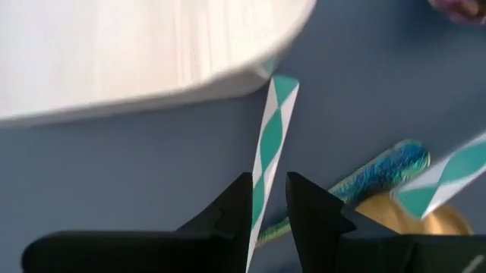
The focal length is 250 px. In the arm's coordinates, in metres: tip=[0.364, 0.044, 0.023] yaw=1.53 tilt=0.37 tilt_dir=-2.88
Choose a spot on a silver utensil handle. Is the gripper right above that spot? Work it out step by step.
Silver utensil handle: at (267, 152)
Spot straight below the gripper: (268, 175)
Offset right in the image ≈ 0.000 m
Offset up in the image ≈ 0.012 m
Image right, in the arm's axes = (cos(yaw), sin(yaw)) = (cos(1.53), sin(1.53)) = (0.041, 0.999)
Image up, in the arm's axes = (-sin(yaw), cos(yaw)) = (-0.999, 0.041)
Move = offset right · image right + offset up · image up = 0.000 · (0.041, 0.999) + 0.012 · (-0.999, 0.041) = (-0.012, 0.000) m
New position = tip + move = (0.364, 0.044) + (-0.012, 0.000) = (0.352, 0.044) m
Distance to move = √((-0.012)² + 0.000²) = 0.012 m
Lined up (within 0.02 m)? 0.012 < 0.02, so yes
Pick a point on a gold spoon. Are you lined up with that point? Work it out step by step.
Gold spoon: at (445, 222)
Spot straight below the gripper: (268, 175)
Offset right in the image ≈ 0.077 m
Offset up in the image ≈ -0.017 m
Image right, in the arm's axes = (cos(yaw), sin(yaw)) = (cos(1.53), sin(1.53)) = (0.041, 0.999)
Image up, in the arm's axes = (-sin(yaw), cos(yaw)) = (-0.999, 0.041)
Move = offset right · image right + offset up · image up = 0.077 · (0.041, 0.999) + (-0.017) · (-0.999, 0.041) = (0.020, 0.076) m
New position = tip + move = (0.364, 0.044) + (0.020, 0.076) = (0.384, 0.120) m
Distance to move = √(0.020² + 0.076²) = 0.079 m
Lined up (within 0.02 m)? 0.079 ≥ 0.02, so no
